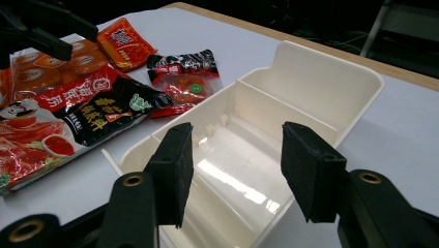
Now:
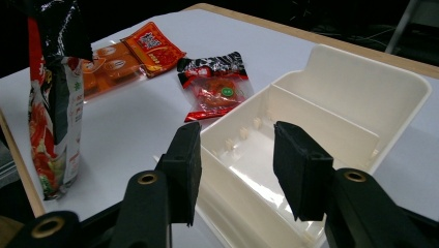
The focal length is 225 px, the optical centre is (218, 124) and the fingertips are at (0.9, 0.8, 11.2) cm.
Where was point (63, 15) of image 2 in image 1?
out of view
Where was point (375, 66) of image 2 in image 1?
[335, 62]
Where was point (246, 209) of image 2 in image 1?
[207, 207]
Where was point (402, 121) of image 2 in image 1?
[355, 114]
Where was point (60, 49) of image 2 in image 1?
out of view
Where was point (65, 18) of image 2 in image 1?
out of view
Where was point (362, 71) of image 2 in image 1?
[324, 67]
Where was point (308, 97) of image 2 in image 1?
[275, 94]
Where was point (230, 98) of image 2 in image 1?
[198, 95]
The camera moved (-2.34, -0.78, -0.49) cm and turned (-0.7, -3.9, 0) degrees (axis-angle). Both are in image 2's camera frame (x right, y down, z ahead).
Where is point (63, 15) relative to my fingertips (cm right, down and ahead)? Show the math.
Match in image 1: out of view, so can't triangulate
Depth by eye ≈ 16.1 cm
Right of the camera = (x - centre x) × depth / focal length = (63 - 218) × 16.1 / 225 = -11.1 cm
Down from the camera = (y - centre y) × depth / focal length = (15 - 124) × 16.1 / 225 = -7.8 cm
Offset = (right, down, depth) - fingertips = (-11.1, -7.8, 16.1) - (0.9, 0.8, 11.2) = (-12.0, -8.6, 4.9) cm
Is that point where the fingertips would close? no
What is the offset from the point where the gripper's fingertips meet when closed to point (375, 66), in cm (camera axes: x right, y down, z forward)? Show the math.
Match in image 1: (335, 62)
Lens distortion: small
With the camera's turn undone = (335, 62) rotated by (0.7, 3.9, 0) degrees = (356, 57)
Disparity in x = 356 - 375 = -19 px
Pixels from centre = 356 - 218 = 138 px
Depth = (focal length × move right - pixels from centre × move ahead) / disparity = (225 × (-2.34) - 138 × (-0.49)) / (-19) = (-526.5 - (-67.62)) / (-19) = -458.88 / (-19) = 24.2 cm
Right of the camera = (x - centre x) × depth / focal length = (375 - 218) × 24.2 / 225 = 16.9 cm
Down from the camera = (y - centre y) × depth / focal length = (66 - 124) × 24.2 / 225 = -6.2 cm
Offset = (right, down, depth) - fingertips = (16.9, -6.2, 24.2) - (0.9, 0.8, 11.2) = (16.0, -7.0, 13.0) cm
Is that point where the fingertips would close? no
